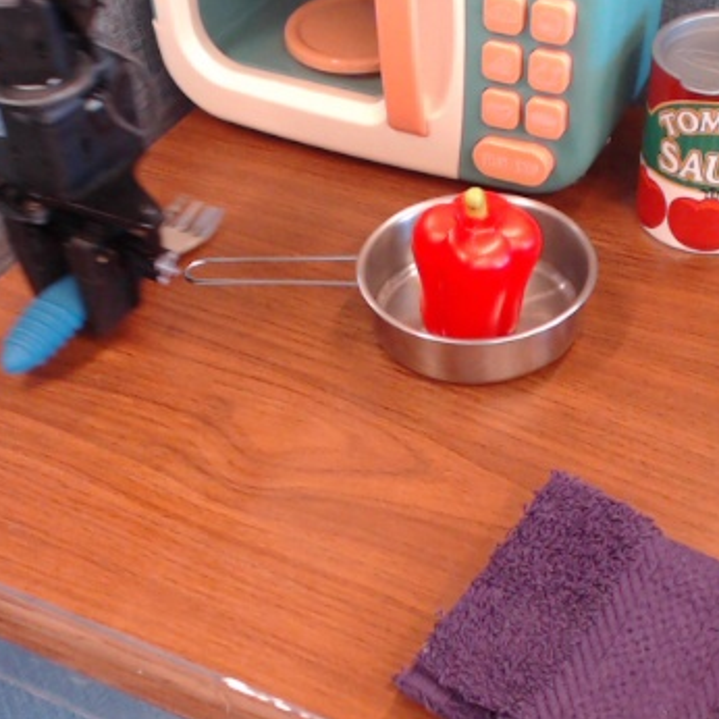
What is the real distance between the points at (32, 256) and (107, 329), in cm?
4.3
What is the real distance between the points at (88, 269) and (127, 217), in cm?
3.4
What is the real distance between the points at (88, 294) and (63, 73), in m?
0.094
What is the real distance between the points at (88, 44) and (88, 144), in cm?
4.0
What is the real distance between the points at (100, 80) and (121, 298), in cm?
9.3
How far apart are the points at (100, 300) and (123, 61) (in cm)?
9.5
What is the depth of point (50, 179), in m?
0.487
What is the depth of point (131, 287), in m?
0.537
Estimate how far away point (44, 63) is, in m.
0.454
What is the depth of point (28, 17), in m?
0.442
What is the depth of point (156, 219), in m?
0.484
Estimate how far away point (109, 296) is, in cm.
51.5
